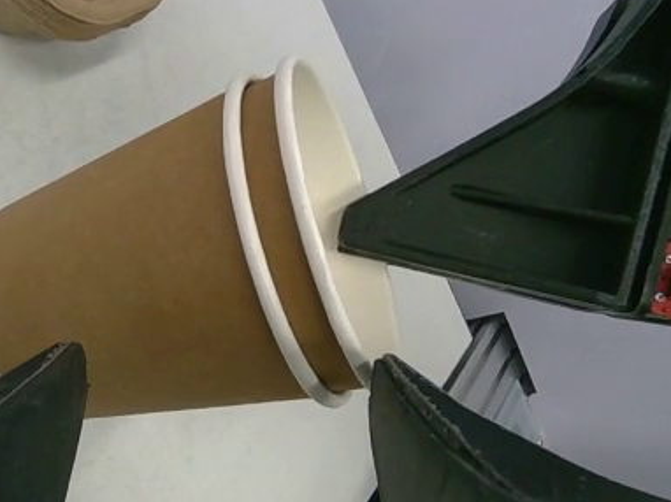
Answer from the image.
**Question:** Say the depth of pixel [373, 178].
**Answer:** about 0.586 m

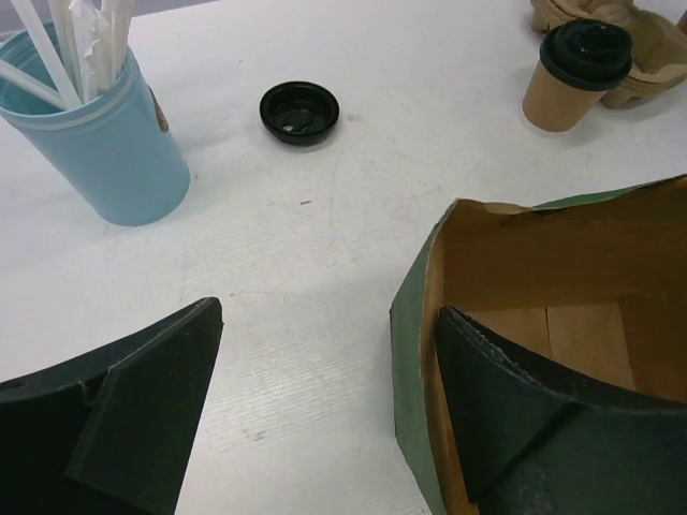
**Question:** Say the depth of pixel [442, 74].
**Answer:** about 0.531 m

